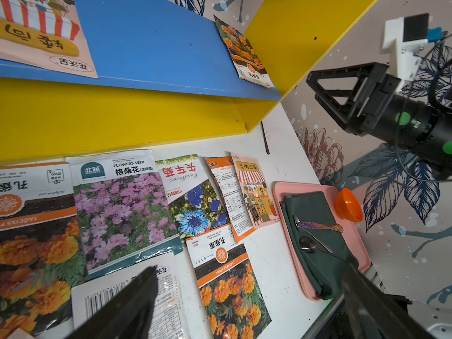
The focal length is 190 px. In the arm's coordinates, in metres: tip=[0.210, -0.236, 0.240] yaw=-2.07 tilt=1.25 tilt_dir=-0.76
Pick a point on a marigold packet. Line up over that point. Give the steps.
Marigold packet: at (34, 264)
Spot straight below the gripper: (136, 310)
Error right in the image ≈ -0.113 m
Error up in the image ≈ 0.032 m
Image right, in the arm's axes = (cos(yaw), sin(yaw)) = (cos(-2.07), sin(-2.07)) = (-0.479, -0.878)
Image up, in the arm's axes = (-sin(yaw), cos(yaw)) = (0.878, -0.479)
Move = error right × image right + error up × image up = -0.113 × (-0.479, -0.878) + 0.032 × (0.878, -0.479) = (0.082, 0.084) m
New position = tip + move = (0.210, -0.236) + (0.082, 0.084) = (0.292, -0.152) m
Distance to move = √(0.082² + 0.084²) = 0.117 m
Lined up already (within 0.02 m)? 0.117 ≥ 0.02, so no
